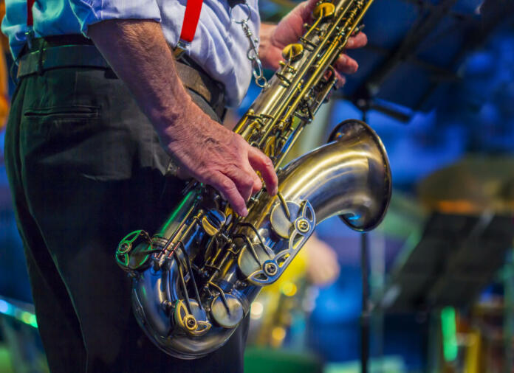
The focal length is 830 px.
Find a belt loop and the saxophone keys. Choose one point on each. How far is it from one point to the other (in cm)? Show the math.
Belt loop: at (40, 58), depth ≈ 117.6 cm
Saxophone keys: at (227, 311), depth ≈ 114.2 cm
Offset across the image ≈ 44.1 cm
Depth offset = 117.6 - 114.2 = 3.4 cm
Total distance = √(offset across the image² + depth offset²) = √(44.1² + 3.4²) = 44.2 cm
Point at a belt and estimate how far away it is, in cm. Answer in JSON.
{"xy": [94, 59], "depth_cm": 115.5}
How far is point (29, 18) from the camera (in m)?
1.201
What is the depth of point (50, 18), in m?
1.157
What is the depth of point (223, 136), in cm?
112.4
